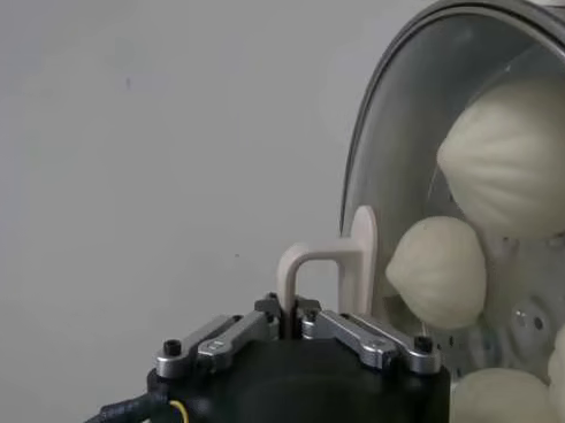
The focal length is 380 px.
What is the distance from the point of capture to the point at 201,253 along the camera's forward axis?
51.7 cm

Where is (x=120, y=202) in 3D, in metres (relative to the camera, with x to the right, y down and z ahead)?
(-0.219, -0.012, 0.501)

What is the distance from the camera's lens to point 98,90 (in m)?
0.478

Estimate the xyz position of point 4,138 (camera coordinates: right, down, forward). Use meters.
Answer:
(-0.370, -0.097, 0.482)

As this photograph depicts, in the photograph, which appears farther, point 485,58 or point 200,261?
point 200,261

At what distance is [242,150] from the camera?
0.498m

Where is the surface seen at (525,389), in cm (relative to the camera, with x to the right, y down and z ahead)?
(12.3, 9.0, 19.6)

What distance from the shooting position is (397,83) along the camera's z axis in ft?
0.826

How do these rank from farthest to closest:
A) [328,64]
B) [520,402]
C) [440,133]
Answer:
[328,64] > [440,133] > [520,402]

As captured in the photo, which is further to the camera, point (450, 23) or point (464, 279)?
point (464, 279)

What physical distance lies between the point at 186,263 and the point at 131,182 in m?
0.133

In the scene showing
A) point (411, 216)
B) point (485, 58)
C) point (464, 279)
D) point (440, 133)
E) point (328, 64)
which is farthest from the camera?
point (328, 64)

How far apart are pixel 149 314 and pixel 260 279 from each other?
167 millimetres

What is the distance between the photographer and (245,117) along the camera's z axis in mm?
491

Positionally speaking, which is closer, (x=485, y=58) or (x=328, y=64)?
(x=485, y=58)

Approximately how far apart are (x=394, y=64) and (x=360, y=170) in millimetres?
89

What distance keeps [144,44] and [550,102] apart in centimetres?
44.5

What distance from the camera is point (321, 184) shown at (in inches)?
20.09

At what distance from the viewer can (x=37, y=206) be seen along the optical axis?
0.497 metres

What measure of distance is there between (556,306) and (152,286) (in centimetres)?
45.9

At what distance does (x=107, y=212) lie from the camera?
0.502 metres

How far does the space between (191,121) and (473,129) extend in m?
0.371

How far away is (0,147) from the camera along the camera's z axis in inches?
19.02
